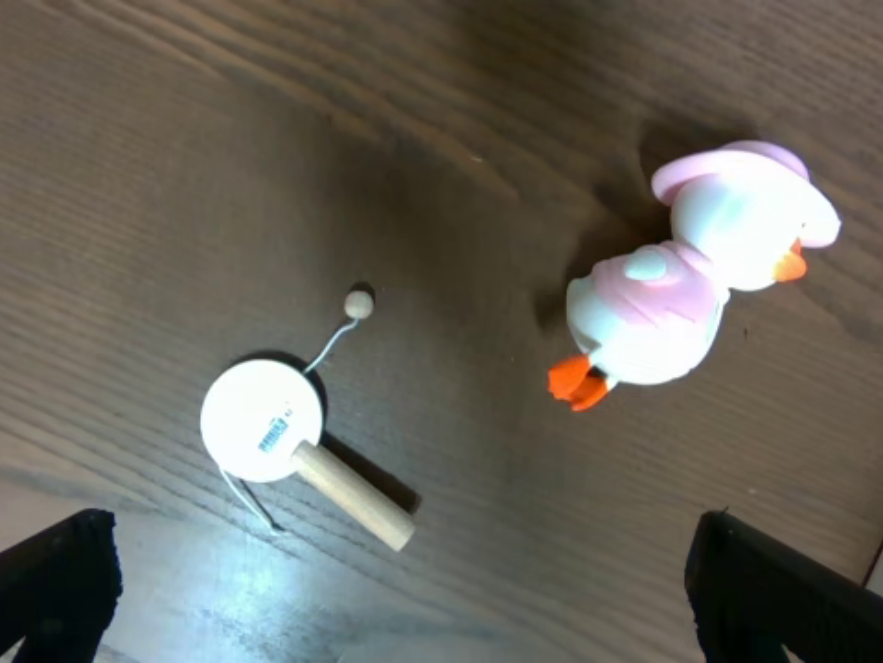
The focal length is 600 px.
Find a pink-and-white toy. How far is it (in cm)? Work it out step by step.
Location: (751, 210)
Edge pixels: (551, 374), (801, 163)
Apparent size = √((801 − 551)² + (374 − 163)²) = 327 px
Physical size ≈ 11.5 cm
Depth = focal length × physical size ÷ apparent size = 600 × 11.5 ÷ 327 = 21.1 cm
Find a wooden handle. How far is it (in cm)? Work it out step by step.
Location: (326, 472)
Edge pixels: (296, 449), (409, 538)
Apparent size = √((409 − 296)² + (538 − 449)²) = 144 px
Physical size ≈ 5.9 cm
Depth = focal length × physical size ÷ apparent size = 600 × 5.9 ÷ 144 = 24.6 cm
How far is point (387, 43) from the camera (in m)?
0.259
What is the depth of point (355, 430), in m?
0.259
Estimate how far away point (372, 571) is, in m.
0.260
